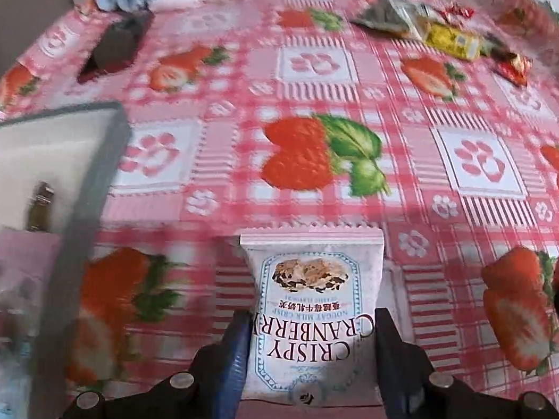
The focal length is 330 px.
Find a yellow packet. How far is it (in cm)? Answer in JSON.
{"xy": [461, 44], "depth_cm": 33.7}
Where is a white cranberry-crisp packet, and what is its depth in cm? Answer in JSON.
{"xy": [310, 368], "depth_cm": 10.0}
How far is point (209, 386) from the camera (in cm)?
7.6
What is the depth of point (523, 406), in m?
0.062
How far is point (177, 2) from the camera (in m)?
0.351
